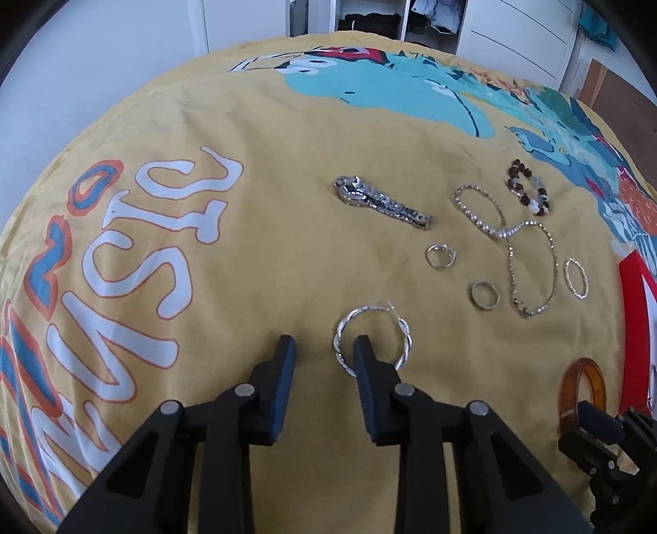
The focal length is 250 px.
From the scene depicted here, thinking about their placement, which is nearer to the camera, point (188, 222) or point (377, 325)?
point (377, 325)

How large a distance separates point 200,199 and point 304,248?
8.5 centimetres

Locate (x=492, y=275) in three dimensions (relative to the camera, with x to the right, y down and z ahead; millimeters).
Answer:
(110, -1, 140)

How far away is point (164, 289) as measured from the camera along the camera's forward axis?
0.120m

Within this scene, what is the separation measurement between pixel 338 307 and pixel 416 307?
42mm

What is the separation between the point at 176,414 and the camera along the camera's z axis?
0.064 meters

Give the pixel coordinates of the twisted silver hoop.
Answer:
(373, 338)

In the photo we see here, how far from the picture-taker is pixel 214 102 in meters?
0.238

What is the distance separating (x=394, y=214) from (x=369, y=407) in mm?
124

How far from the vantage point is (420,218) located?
0.159 metres

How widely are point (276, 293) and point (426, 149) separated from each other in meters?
0.185

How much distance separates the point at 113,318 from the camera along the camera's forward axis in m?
0.106

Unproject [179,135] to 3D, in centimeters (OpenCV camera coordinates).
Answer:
(-14.8, -14.4, 19.5)

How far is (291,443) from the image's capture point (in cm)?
9.1

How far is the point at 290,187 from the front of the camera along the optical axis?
16.6 centimetres

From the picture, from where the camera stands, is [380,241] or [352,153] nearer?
[380,241]

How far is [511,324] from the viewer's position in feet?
0.405

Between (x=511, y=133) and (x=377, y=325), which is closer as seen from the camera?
(x=377, y=325)
